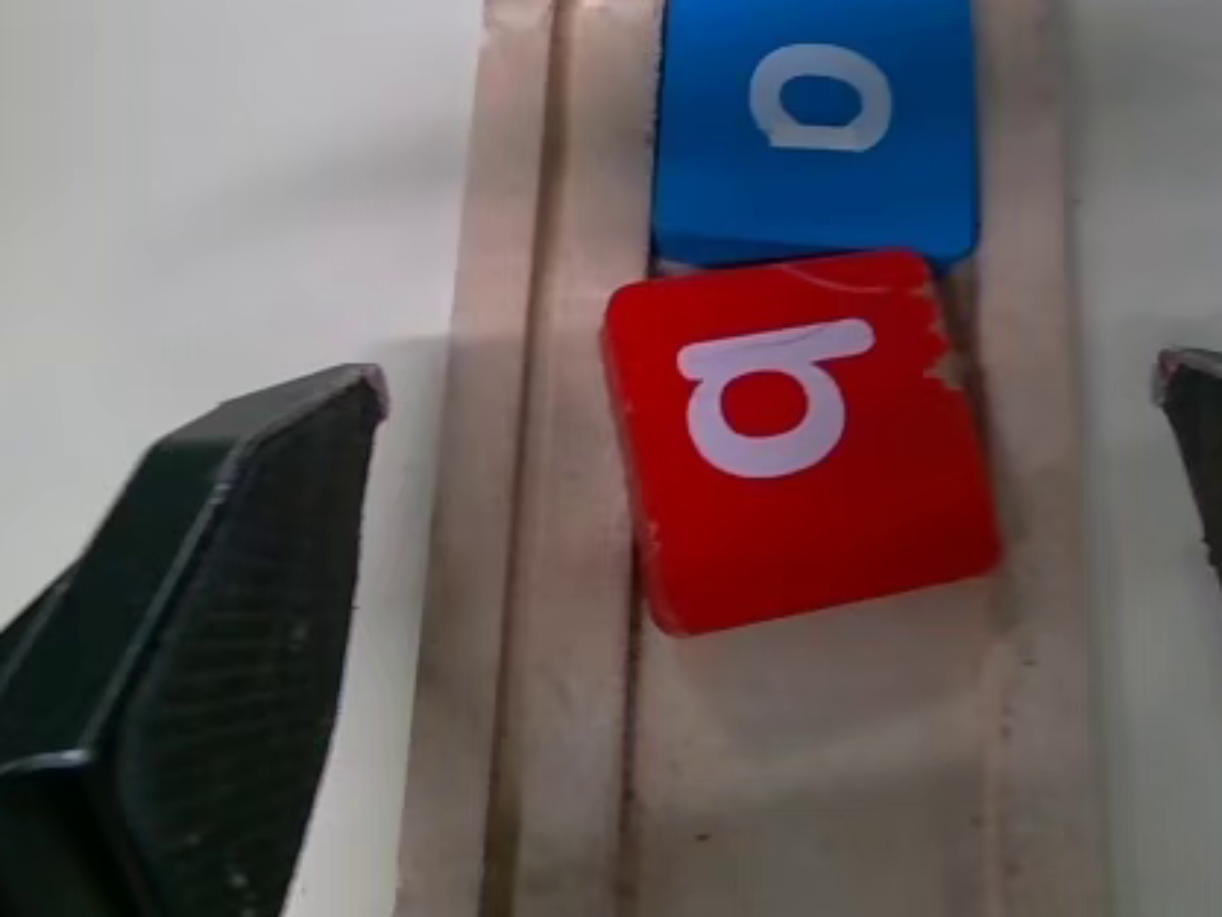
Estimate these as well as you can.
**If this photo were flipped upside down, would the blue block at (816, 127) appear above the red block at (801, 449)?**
no

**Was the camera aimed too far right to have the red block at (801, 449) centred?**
no

